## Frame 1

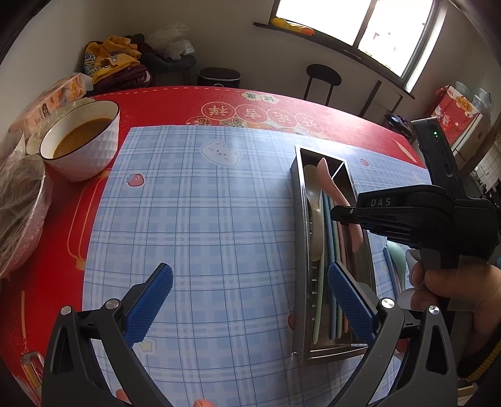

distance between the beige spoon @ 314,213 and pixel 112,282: 10.1 inches
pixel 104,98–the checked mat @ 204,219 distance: 18.4 inches
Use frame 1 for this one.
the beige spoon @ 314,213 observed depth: 9.4 inches
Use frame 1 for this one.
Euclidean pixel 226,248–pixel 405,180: 20.4 inches
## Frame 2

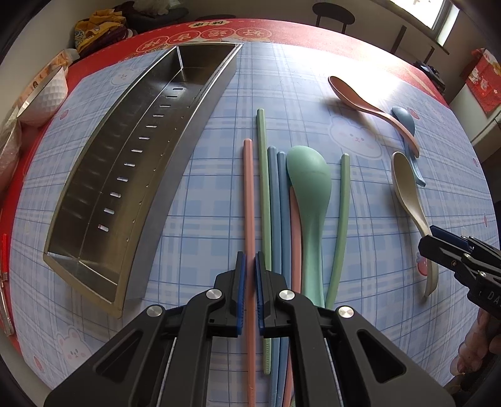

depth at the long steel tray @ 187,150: 5.6 inches
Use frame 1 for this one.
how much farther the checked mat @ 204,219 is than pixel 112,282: 2.6 inches
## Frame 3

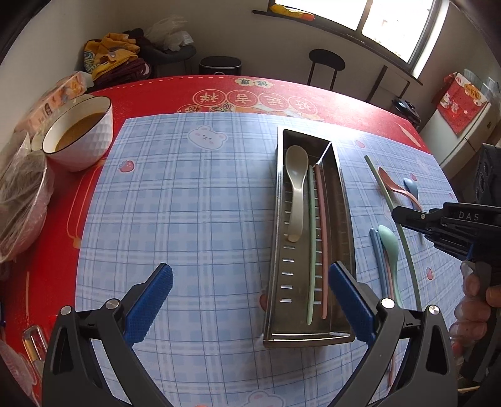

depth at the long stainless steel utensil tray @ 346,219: 8.2 inches
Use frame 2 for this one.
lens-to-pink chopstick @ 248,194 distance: 5.6 inches
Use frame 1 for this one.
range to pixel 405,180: 15.9 inches
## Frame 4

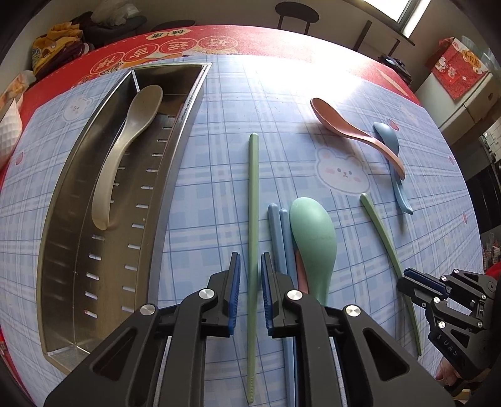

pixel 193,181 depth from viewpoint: 5.8 inches
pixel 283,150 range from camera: 6.7 inches
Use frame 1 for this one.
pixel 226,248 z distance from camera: 8.3 inches
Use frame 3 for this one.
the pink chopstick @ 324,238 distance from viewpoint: 9.1 inches
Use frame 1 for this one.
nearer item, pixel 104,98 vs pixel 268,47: pixel 104,98
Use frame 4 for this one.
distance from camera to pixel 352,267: 5.5 inches
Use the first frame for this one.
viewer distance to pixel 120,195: 8.5 inches
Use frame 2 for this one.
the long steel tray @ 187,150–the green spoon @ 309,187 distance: 3.8 inches
